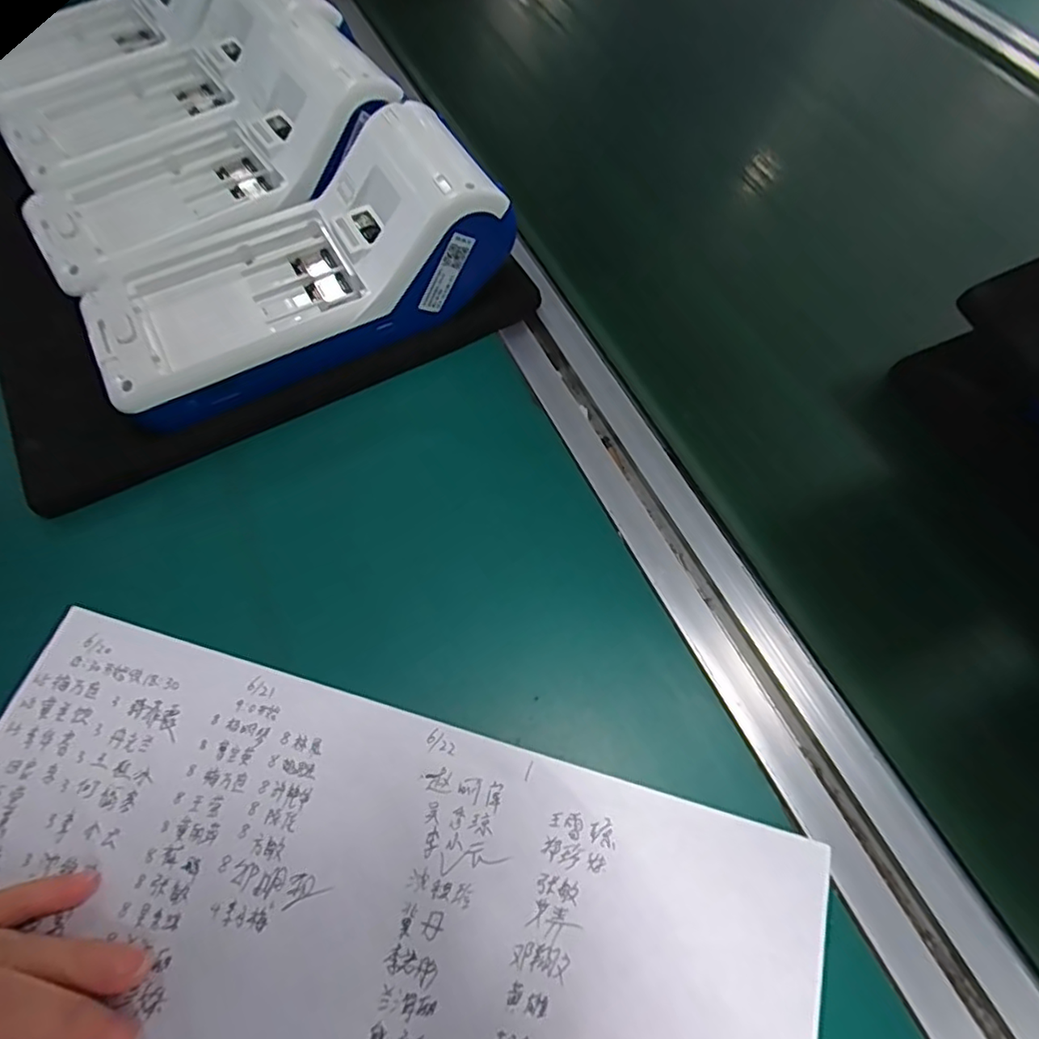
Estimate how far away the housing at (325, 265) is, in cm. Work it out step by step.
Opposite edges: (110, 403), (482, 169)
Physical size ≈ 19.7 cm
Size in pixels = √((482 − 110)² + (403 − 169)²) = 439 px
Focal length ≈ 590 px
Depth = focal length × physical size / size in pixels = 590 × 19.7 / 439 = 26.5 cm
